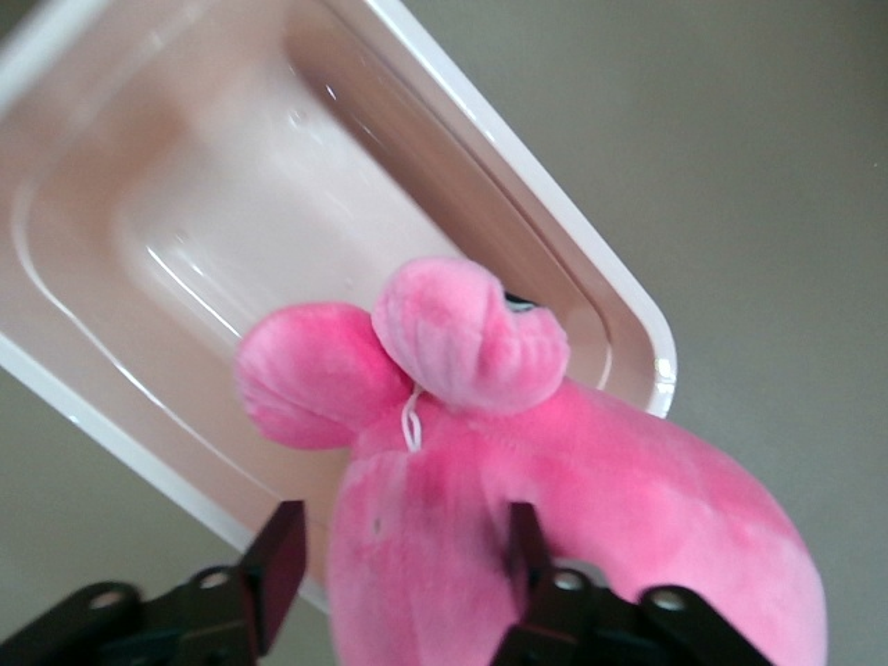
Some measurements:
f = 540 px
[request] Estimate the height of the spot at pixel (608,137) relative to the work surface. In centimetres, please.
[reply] about 0.0 cm
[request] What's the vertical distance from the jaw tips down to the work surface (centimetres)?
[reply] about 25.2 cm
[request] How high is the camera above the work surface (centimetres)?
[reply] about 40.2 cm
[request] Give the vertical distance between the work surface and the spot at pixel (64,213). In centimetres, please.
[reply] about 1.7 cm
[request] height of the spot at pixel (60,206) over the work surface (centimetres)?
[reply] about 1.9 cm
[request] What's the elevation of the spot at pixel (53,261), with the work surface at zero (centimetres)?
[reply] about 1.5 cm
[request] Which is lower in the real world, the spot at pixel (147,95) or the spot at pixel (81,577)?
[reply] the spot at pixel (81,577)
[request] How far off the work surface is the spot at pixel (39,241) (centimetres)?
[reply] about 2.1 cm
